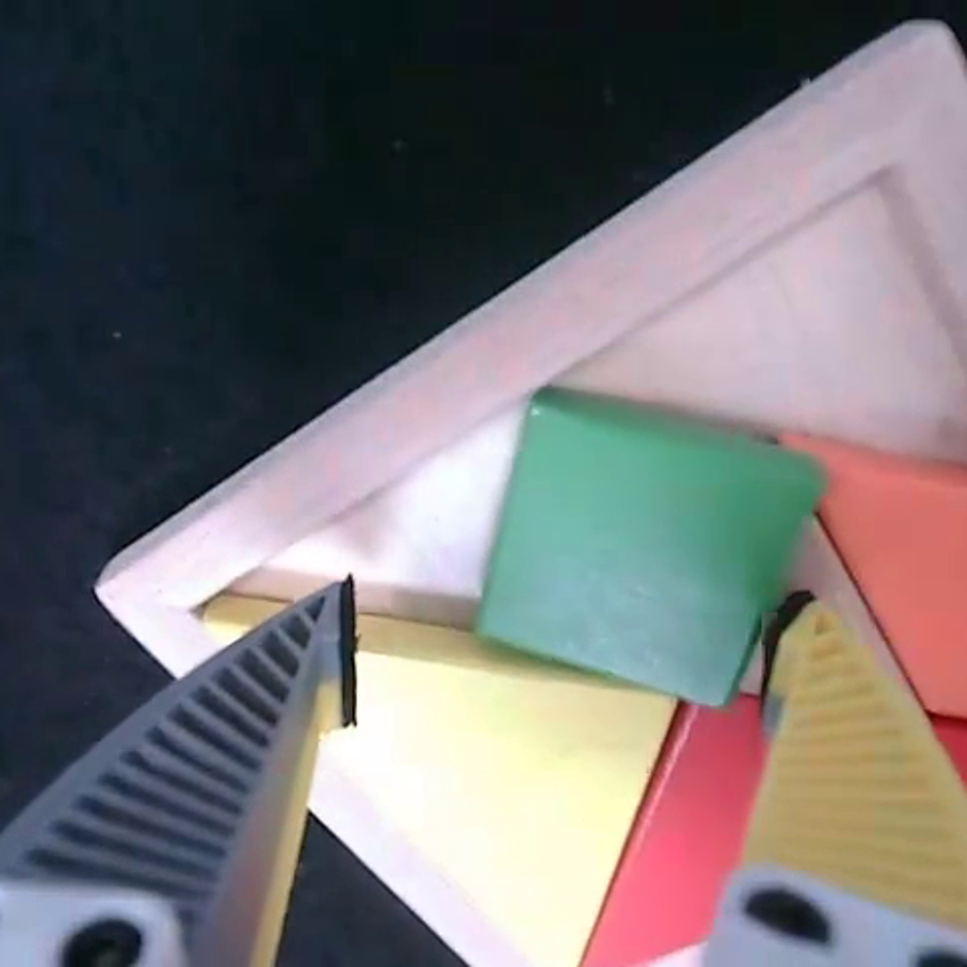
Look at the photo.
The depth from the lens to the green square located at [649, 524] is 5 inches.
